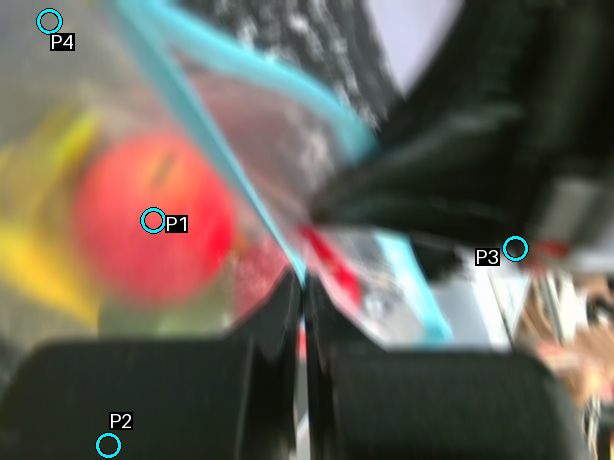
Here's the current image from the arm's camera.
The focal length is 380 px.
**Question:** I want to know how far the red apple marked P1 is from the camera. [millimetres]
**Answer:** 312 mm.

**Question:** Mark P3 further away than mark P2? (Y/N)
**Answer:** Y.

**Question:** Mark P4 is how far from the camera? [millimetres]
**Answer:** 282 mm.

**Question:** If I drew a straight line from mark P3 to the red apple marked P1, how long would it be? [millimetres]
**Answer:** 272 mm.

